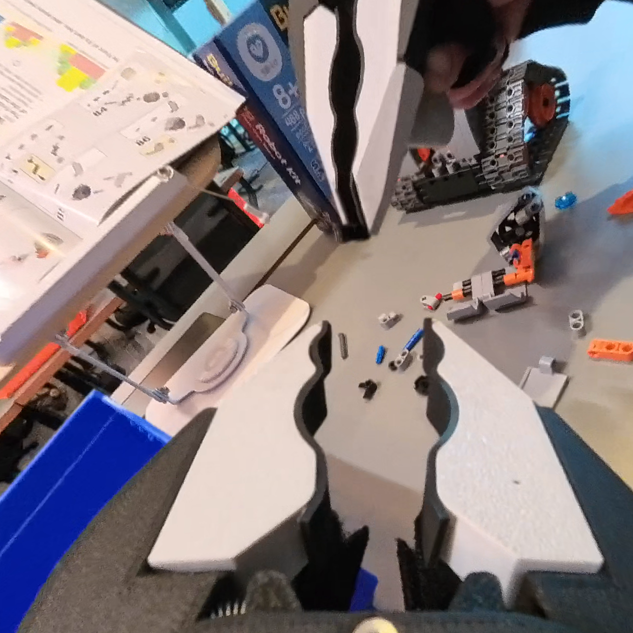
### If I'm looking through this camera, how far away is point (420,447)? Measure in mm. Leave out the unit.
240

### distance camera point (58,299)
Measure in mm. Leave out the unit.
366

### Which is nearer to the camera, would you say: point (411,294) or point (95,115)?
point (411,294)

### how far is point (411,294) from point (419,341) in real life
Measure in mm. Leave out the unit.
59

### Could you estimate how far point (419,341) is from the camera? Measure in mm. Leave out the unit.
310

